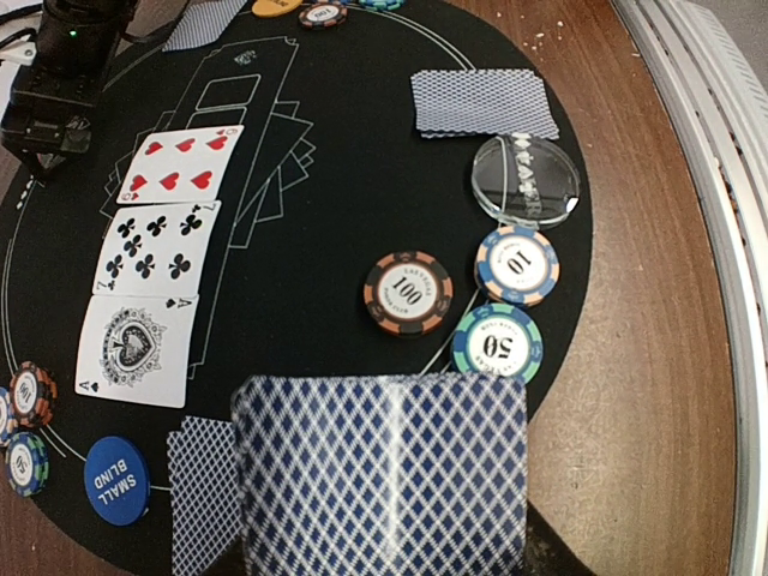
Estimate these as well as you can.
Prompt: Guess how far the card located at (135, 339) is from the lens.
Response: 19.1 cm.

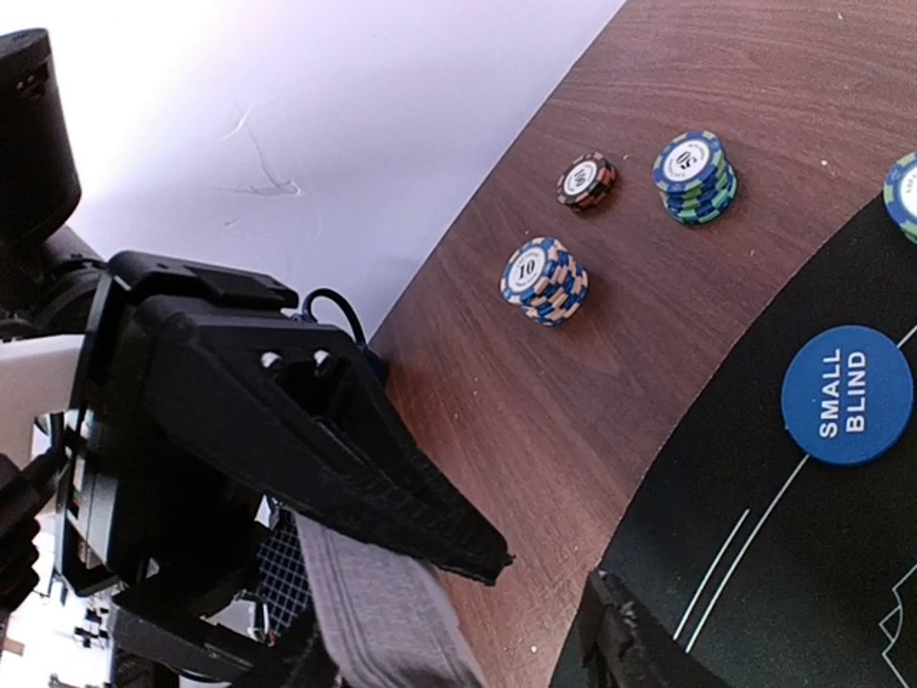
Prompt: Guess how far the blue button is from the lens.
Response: 12.6 cm.

